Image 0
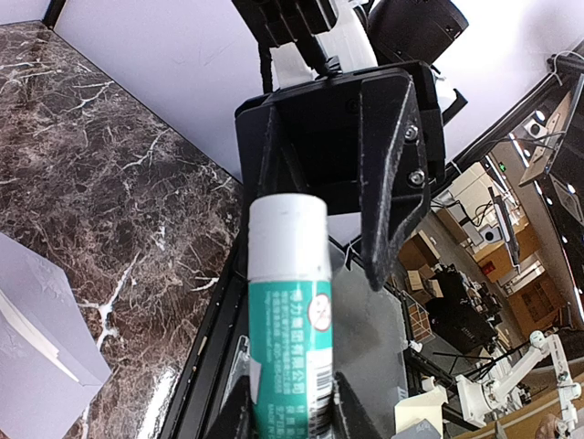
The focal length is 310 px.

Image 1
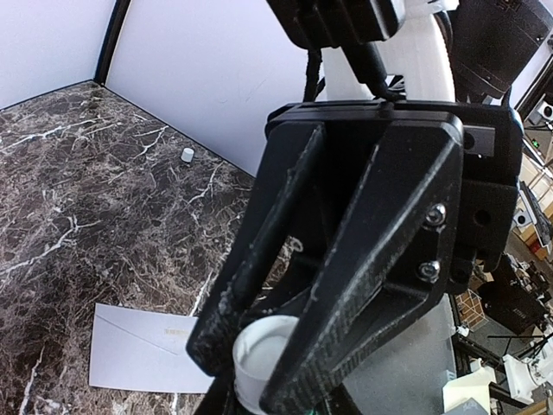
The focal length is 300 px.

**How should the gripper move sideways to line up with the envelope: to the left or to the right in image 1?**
left

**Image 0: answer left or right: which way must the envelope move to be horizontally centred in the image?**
right

